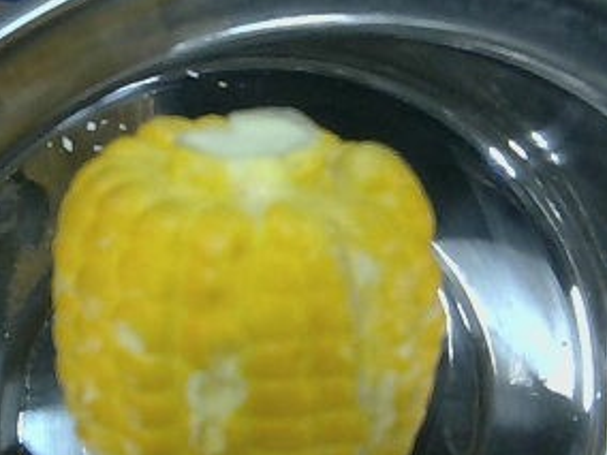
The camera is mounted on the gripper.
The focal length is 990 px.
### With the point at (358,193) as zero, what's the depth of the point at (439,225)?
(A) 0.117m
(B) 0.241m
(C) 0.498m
A

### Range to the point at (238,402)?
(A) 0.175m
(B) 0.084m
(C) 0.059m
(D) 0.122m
D

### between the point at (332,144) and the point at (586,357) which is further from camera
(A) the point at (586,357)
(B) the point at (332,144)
A

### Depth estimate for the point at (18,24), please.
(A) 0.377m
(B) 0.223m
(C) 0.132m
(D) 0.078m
C

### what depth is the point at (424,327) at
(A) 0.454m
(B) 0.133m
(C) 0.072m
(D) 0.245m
B

